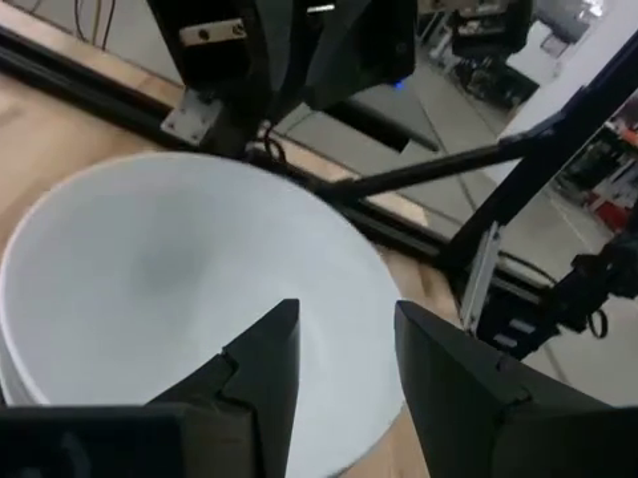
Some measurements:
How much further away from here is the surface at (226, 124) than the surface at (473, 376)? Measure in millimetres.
By about 450 millimetres.
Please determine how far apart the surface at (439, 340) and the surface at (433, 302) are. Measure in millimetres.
Just about 509 millimetres.
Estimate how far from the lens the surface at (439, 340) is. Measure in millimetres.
Approximately 79 millimetres.
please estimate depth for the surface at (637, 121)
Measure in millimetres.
4575 millimetres.
